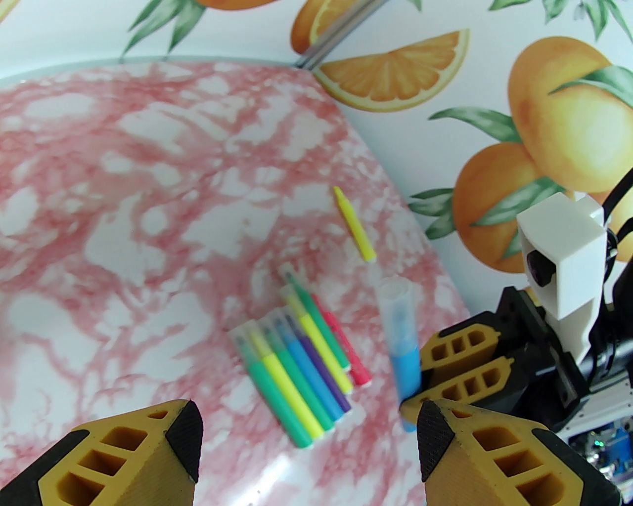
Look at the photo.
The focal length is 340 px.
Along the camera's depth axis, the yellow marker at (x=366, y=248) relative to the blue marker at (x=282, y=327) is farther.
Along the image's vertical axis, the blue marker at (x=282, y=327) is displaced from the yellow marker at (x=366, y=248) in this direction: down.
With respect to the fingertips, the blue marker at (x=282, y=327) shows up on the left side of the frame.
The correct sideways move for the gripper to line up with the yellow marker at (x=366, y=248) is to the right.
